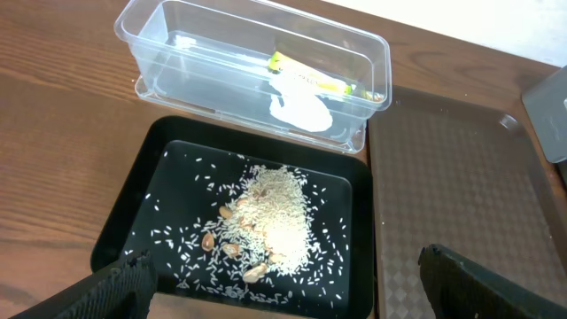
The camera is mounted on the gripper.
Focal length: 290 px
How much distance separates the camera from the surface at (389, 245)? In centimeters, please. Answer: 36.0 centimeters
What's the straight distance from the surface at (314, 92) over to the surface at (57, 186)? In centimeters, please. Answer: 30.5 centimeters
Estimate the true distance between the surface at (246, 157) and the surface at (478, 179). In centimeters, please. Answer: 35.6 centimeters
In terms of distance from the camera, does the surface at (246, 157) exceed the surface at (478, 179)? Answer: No
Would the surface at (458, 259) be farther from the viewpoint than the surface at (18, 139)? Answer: No
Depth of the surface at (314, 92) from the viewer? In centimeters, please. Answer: 32.5 centimeters
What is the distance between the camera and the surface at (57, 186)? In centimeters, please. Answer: 31.5 centimeters
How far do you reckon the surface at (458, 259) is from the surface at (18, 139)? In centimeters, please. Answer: 44.1 centimeters
